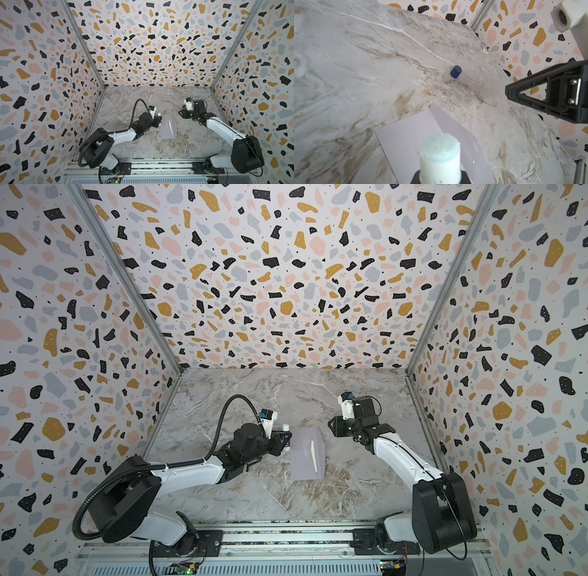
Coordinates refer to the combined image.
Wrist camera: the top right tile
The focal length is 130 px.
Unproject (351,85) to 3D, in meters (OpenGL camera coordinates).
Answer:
(-0.155, 0.009, -0.227)

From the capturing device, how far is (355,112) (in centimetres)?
20.4

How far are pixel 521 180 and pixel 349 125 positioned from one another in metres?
0.364

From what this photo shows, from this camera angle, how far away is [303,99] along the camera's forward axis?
185mm

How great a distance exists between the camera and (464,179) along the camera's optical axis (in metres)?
0.077

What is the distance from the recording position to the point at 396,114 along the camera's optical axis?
0.770 feet

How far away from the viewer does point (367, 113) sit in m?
0.212

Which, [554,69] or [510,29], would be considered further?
[510,29]

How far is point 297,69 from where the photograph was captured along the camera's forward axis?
0.672ft

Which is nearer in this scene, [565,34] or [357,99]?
[357,99]

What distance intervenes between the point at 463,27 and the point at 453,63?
0.310 meters

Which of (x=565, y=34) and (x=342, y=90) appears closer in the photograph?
(x=342, y=90)

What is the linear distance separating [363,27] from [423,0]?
0.278m

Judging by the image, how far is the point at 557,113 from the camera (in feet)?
0.528

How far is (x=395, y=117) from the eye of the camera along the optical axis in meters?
0.229

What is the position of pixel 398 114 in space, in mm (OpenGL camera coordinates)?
(-78, -40, -235)

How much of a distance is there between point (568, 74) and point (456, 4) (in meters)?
0.551

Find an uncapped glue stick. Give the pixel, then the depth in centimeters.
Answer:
[440, 164], 6.0 centimeters
